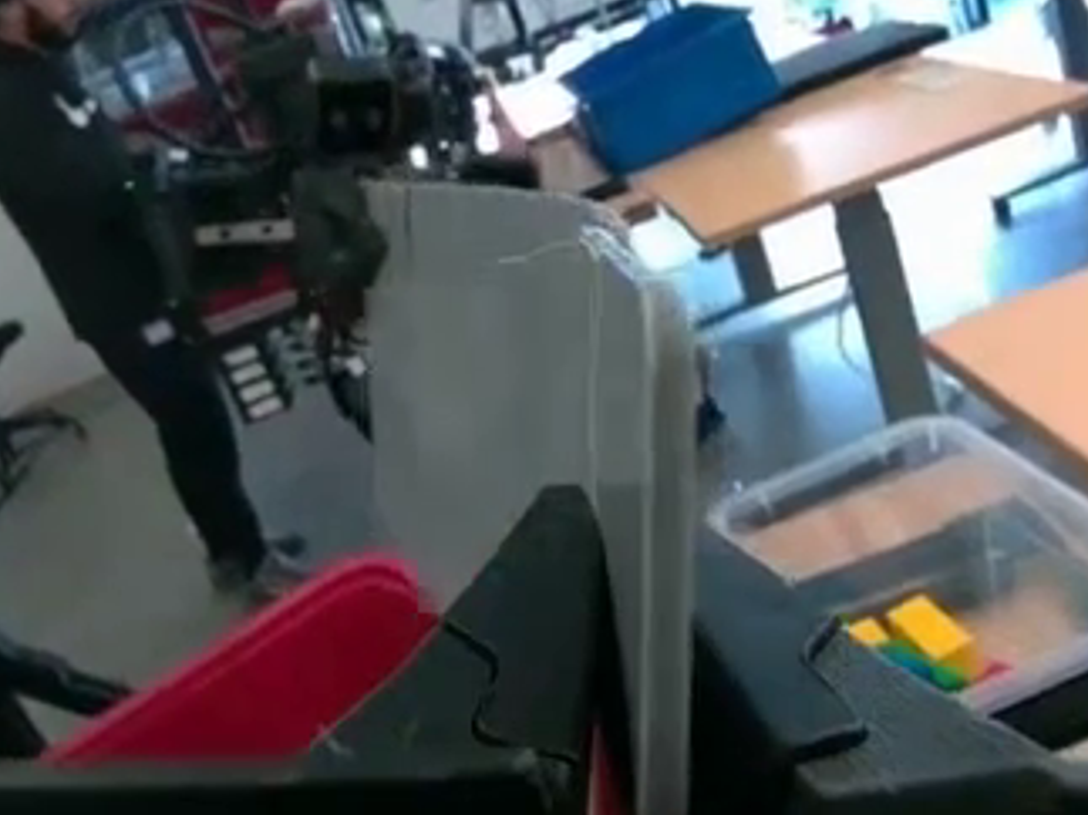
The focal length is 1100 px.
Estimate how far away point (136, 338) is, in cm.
266.7
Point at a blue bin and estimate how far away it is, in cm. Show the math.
Position in the image: (672, 85)
Edges: (583, 128), (755, 42)
Size in the image = √((755 − 583)² + (128 − 42)²) = 192 px
Real size ≈ 44.0 cm
Distance from the camera = focal length × real size / size in the image = 1100 × 44.0 / 192 = 252.1 cm
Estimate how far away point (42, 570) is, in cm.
361.8
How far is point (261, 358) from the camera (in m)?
2.39
